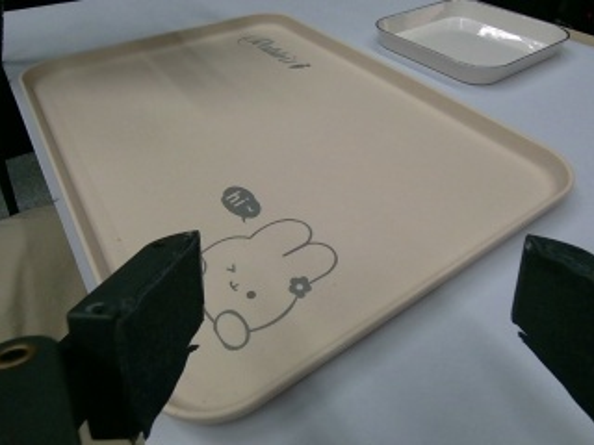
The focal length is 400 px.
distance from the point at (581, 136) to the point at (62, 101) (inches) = 16.2
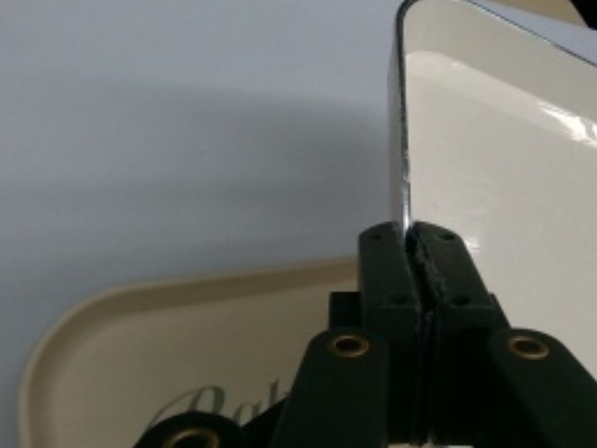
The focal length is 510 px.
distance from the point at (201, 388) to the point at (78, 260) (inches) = 2.5
